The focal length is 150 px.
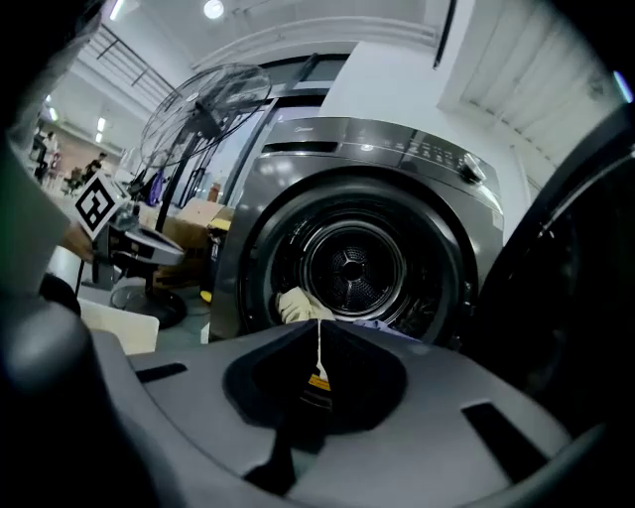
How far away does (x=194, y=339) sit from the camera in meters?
0.504

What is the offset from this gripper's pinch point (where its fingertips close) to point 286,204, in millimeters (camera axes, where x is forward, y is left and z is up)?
(187, 63, 141)

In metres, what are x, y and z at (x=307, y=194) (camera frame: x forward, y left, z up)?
(0.288, 0.027, 0.106)

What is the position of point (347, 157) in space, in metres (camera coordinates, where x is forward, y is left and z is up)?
(0.261, -0.052, 0.175)

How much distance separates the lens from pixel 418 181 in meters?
0.232

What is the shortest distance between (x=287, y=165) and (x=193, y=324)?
0.875 metres

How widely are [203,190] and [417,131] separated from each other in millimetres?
2545

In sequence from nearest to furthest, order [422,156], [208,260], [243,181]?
[422,156] → [208,260] → [243,181]

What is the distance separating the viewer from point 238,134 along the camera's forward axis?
182.9 cm

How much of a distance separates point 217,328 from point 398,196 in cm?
50.0

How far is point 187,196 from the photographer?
5.926 ft

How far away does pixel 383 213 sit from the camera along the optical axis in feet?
0.958

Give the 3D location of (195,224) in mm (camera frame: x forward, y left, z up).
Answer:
(880, 888, 167)

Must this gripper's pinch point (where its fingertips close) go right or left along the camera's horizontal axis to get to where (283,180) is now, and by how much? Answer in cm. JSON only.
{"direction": "left", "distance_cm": 7.1}

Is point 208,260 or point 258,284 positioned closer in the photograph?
point 258,284

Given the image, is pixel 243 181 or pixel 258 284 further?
pixel 243 181

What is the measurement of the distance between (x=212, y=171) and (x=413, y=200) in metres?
2.584

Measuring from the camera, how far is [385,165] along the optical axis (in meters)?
0.247

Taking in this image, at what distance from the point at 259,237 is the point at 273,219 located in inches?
1.88

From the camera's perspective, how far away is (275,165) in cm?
30.0

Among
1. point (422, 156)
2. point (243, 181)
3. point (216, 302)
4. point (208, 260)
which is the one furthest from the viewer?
point (243, 181)

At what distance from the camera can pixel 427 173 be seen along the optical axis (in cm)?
23.1

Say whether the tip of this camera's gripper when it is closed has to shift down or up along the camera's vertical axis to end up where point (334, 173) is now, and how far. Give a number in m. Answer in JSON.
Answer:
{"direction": "up", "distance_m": 0.198}

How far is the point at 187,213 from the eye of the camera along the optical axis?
3.473ft

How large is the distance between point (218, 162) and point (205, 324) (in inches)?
88.40

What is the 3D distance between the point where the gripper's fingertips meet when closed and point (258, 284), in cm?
22.5

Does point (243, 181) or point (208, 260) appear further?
point (243, 181)
